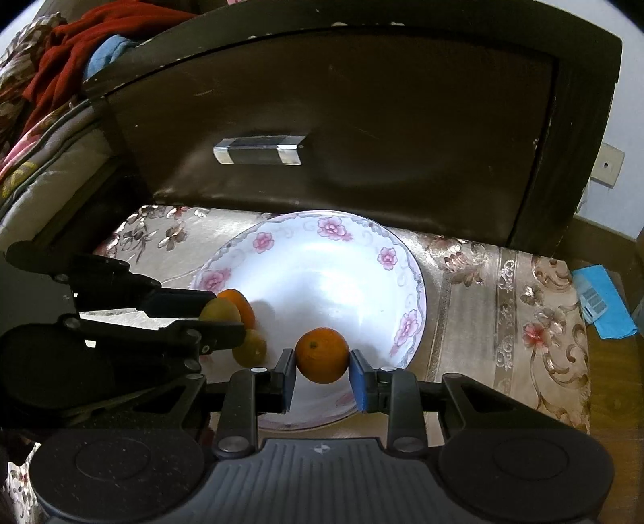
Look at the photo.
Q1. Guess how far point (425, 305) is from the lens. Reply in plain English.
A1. Seen from the camera, point (425, 305) lies at a depth of 180 millimetres.

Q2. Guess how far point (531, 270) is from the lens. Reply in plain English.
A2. Seen from the camera, point (531, 270) lies at a depth of 212 millimetres.

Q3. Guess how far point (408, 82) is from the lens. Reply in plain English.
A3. Seen from the camera, point (408, 82) lies at a depth of 161 millimetres.

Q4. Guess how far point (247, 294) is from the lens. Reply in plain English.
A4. Seen from the camera, point (247, 294) lies at a depth of 249 millimetres.

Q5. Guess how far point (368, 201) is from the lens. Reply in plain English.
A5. Seen from the camera, point (368, 201) lies at a depth of 256 millimetres.

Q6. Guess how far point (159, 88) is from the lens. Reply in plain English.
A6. Seen from the camera, point (159, 88) lies at a depth of 223 millimetres.

